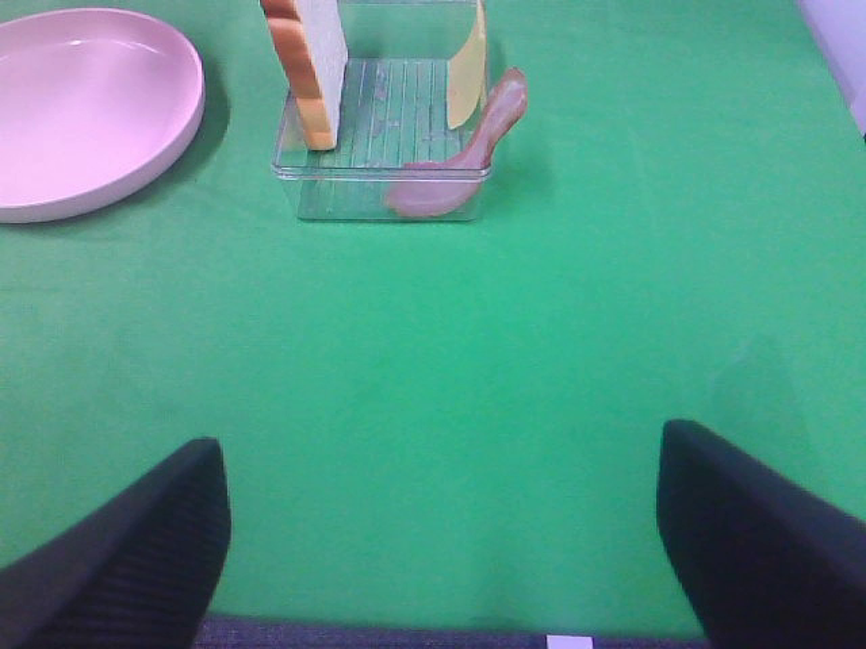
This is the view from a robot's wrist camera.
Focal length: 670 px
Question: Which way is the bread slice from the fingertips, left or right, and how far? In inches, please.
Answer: Left by 2.6 inches

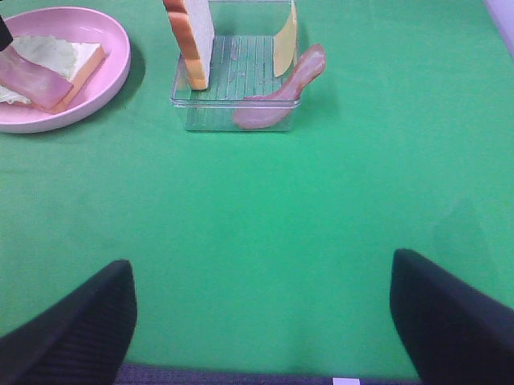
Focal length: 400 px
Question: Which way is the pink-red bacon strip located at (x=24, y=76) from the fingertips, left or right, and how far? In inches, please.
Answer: Left by 9.5 inches

